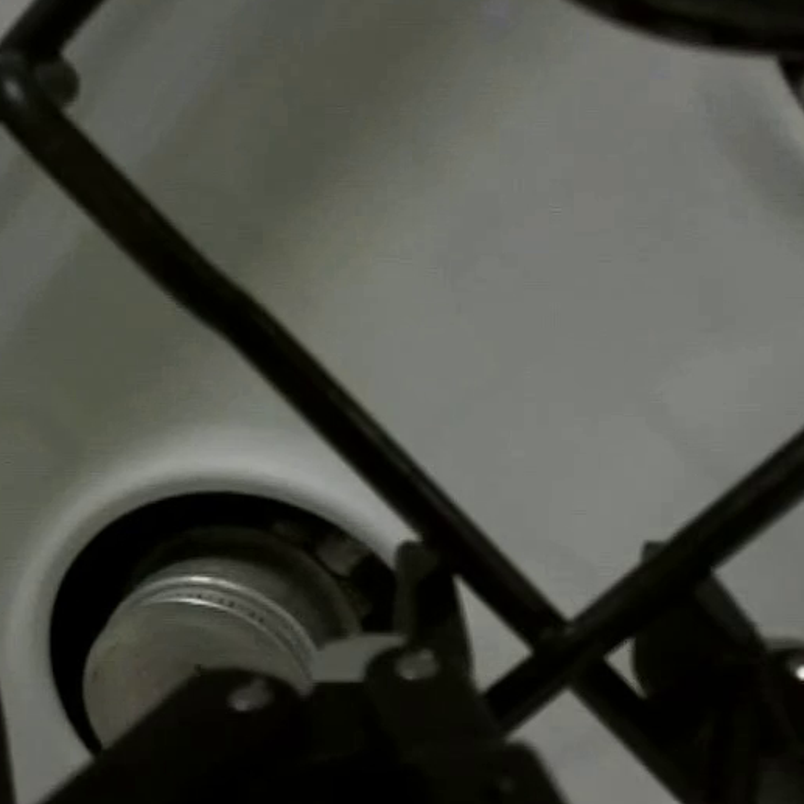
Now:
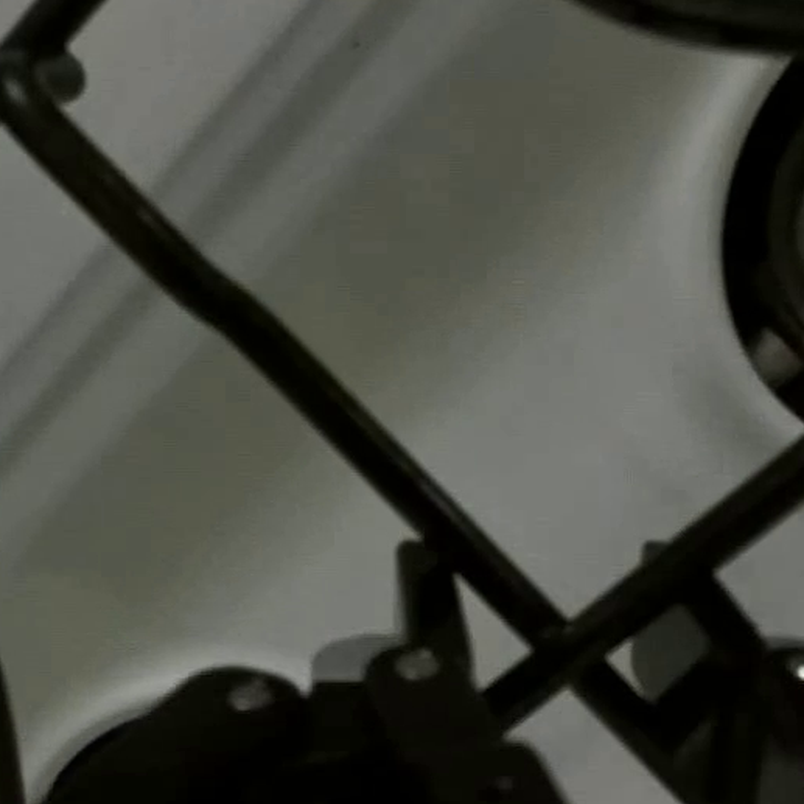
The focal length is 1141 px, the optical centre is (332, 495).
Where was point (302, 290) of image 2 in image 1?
[304, 17]
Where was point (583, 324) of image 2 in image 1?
[605, 48]
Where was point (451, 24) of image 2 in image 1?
out of view
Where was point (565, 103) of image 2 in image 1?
out of view
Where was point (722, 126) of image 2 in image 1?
out of view
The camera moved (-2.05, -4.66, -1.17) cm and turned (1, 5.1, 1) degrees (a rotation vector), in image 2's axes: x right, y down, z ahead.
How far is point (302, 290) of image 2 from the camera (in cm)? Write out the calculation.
In image 1: (304, 17)
Lens distortion: small
Corrected for the turn = (304, 17) rotated by (-1, -5.1, -1) degrees = (194, 39)
Shift in y = 39 - 290 = -251 px
Pixels from centre = 39 - 495 = -456 px
Depth = (focal length * move down - pixels from centre * move ahead) / shift = (1141 * (-4.66) - (-456) * (-1.17)) / (-251) = (-5317.06 - 533.52) / (-251) = -5850.58 / (-251) = 23.3 cm
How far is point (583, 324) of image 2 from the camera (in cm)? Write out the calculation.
In image 1: (605, 48)
Lens distortion: small
Corrected for the turn = (605, 48) rotated by (-1, -5.1, -1) degrees = (491, 74)
Shift in y = 74 - 324 = -250 px
Pixels from centre = 74 - 495 = -421 px
Depth = (focal length * move down - pixels from centre * move ahead) / shift = (1141 * (-4.66) - (-421) * (-1.17)) / (-250) = (-5317.06 - 492.57) / (-250) = -5809.63 / (-250) = 23.2 cm
